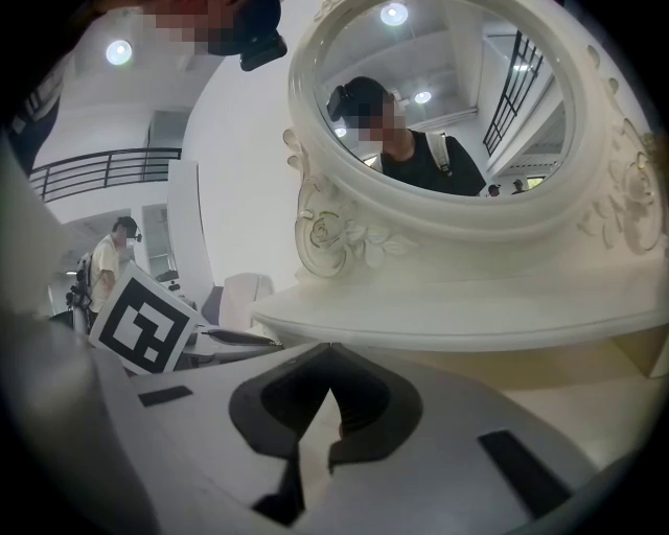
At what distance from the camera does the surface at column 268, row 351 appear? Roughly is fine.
16 cm.

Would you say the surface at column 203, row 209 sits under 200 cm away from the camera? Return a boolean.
True

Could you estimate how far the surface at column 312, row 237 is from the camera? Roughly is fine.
27 cm.

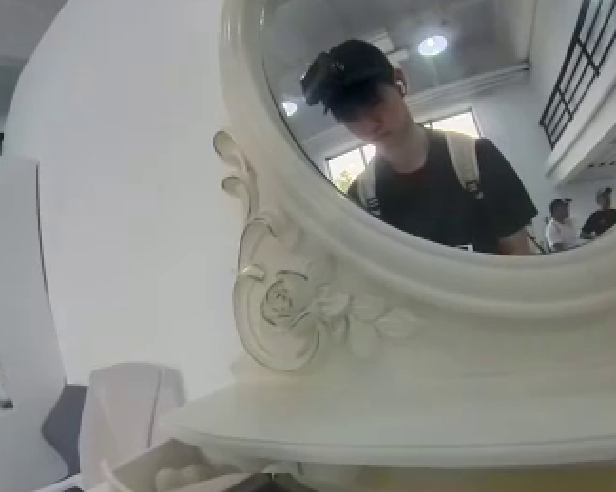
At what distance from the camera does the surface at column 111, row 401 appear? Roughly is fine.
58 cm.

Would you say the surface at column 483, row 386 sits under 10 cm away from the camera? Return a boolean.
False

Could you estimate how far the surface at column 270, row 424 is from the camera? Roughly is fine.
19 cm.

